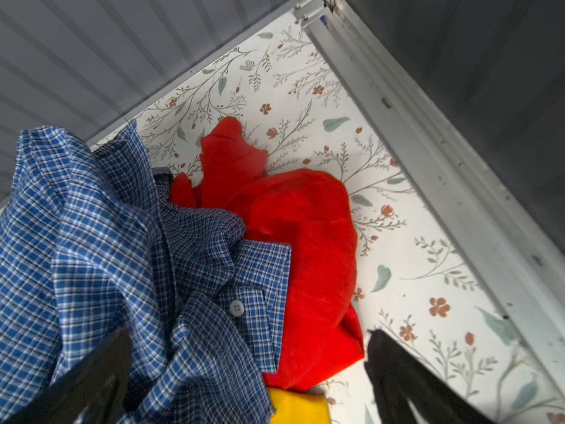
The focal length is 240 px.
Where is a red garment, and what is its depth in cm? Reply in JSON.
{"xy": [291, 206], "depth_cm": 24.3}
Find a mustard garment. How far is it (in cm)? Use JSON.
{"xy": [298, 408], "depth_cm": 21.5}
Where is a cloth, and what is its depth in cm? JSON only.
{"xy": [94, 259], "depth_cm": 12.9}
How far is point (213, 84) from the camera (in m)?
0.39
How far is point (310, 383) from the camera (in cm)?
22.3
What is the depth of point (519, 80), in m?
0.20
